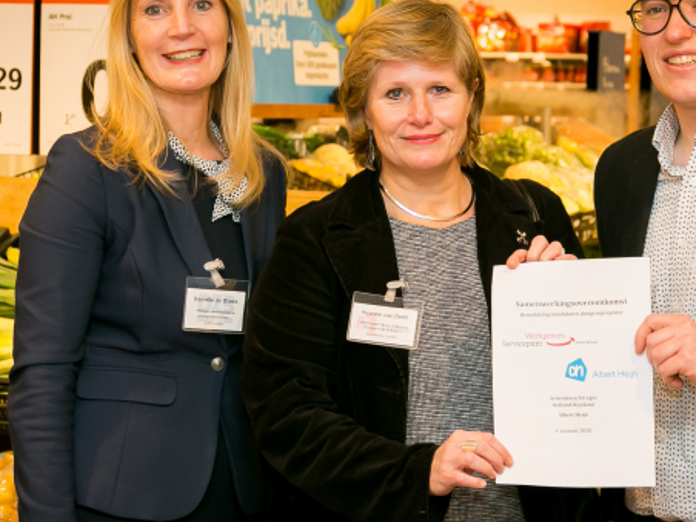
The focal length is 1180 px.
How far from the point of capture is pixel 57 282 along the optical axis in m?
2.12

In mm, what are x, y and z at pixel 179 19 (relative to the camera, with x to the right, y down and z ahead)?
(-317, -456, 2269)

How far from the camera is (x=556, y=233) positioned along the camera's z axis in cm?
214

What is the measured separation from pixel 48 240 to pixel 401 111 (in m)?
0.68

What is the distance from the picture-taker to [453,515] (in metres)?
1.97

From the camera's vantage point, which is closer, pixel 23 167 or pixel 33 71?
pixel 33 71

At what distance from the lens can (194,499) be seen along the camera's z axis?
2165mm

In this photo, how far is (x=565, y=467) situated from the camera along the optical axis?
1.79 m

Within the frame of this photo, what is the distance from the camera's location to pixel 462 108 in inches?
77.5

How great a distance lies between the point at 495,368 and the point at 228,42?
0.98m

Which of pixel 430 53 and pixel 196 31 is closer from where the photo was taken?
pixel 430 53

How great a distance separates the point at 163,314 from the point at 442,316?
1.78 ft

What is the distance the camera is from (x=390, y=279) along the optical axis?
1.92 m

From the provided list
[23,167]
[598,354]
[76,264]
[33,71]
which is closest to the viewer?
[598,354]

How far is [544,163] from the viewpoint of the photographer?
15.6 feet

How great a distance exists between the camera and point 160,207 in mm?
2217

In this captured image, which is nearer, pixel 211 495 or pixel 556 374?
pixel 556 374

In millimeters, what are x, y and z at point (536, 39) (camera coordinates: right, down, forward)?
(2261, -2660, 14084)

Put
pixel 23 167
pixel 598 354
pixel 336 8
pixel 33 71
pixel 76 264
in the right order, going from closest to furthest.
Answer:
pixel 598 354 < pixel 76 264 < pixel 33 71 < pixel 336 8 < pixel 23 167

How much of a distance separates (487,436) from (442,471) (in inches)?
3.4

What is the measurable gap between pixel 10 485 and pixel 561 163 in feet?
8.86

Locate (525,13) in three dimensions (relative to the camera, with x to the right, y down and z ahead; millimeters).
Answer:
(2255, -3146, 14911)

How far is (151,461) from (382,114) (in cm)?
75
